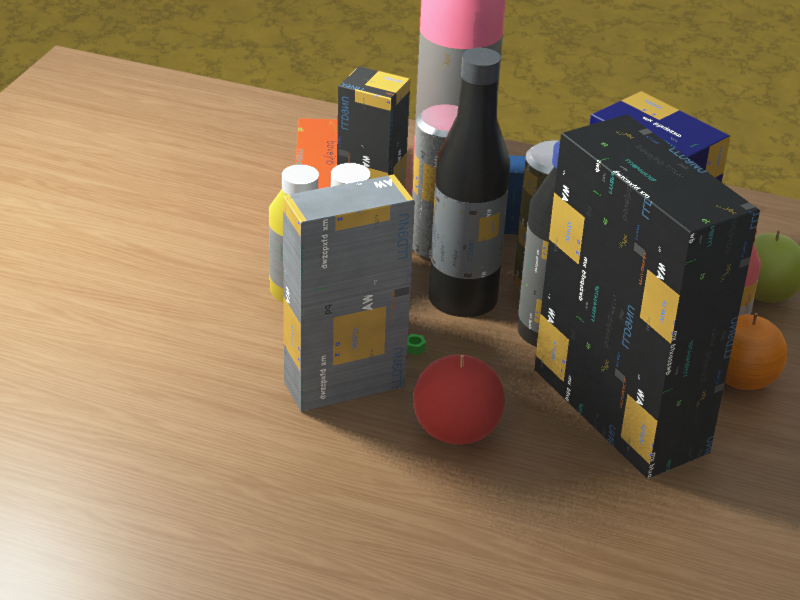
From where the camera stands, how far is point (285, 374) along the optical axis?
1254mm

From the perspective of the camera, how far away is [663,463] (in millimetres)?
1187

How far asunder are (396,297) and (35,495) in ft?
1.00

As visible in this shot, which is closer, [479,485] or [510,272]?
[479,485]

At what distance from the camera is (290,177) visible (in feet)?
4.25

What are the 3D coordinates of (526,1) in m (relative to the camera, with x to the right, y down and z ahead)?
(0.274, -0.647, 3.434)

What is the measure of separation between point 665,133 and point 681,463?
27.7 cm

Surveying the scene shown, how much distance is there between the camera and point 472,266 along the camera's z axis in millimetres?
1313

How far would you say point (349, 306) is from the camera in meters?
1.19

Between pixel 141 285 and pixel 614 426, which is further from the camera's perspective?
pixel 141 285

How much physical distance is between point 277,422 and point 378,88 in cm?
27.8

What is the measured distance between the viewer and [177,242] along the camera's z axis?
1.42m

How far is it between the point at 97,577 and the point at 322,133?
560 millimetres

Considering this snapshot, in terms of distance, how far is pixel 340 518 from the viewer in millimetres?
1142

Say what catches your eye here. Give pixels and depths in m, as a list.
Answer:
- nut (416, 344): 1.297 m

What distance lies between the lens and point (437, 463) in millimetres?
1193

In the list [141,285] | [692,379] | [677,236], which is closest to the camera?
[677,236]

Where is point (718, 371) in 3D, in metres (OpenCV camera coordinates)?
(0.233, 0.052, 1.161)
